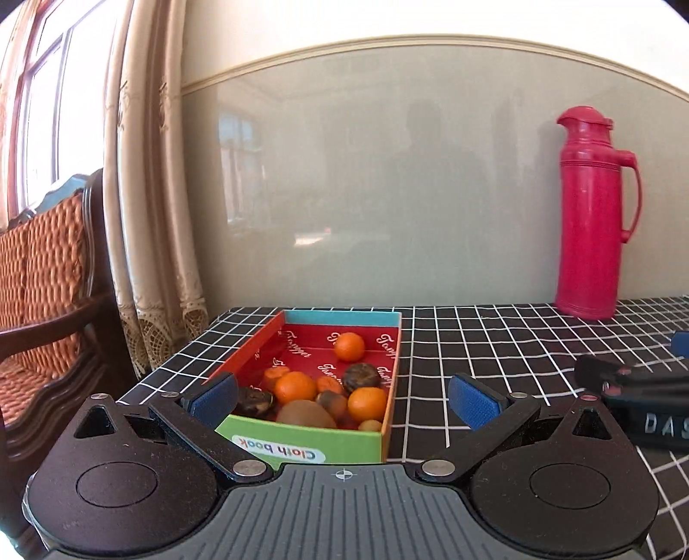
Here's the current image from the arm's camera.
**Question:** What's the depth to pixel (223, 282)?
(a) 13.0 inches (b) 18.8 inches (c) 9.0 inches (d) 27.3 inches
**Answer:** (d)

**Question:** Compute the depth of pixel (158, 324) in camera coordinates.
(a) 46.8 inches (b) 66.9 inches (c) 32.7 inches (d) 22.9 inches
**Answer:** (d)

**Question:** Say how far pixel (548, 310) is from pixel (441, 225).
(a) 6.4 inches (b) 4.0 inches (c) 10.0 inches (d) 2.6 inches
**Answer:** (c)

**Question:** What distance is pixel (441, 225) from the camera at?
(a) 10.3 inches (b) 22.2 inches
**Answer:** (b)

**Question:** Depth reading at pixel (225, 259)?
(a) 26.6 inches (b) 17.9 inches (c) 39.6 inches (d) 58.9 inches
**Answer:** (a)

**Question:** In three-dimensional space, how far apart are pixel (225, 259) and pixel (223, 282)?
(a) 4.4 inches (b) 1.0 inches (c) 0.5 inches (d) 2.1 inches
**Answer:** (d)

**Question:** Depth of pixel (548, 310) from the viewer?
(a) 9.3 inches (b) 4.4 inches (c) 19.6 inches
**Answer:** (c)

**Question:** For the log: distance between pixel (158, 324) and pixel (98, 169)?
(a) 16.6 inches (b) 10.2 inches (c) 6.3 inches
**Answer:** (a)

